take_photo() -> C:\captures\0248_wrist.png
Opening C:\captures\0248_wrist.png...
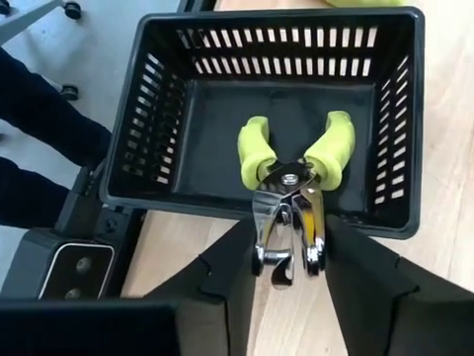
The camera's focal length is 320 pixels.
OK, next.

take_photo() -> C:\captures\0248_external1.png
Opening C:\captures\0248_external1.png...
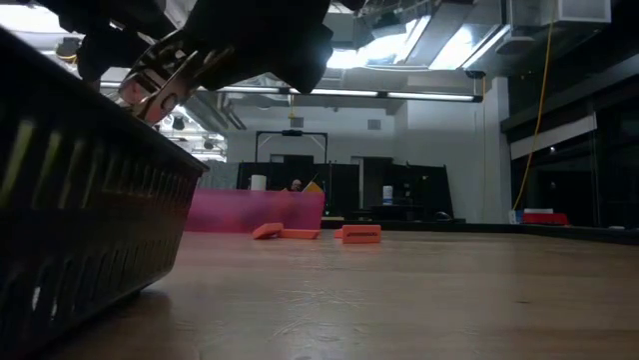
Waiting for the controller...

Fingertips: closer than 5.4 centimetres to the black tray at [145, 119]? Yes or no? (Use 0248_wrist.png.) no
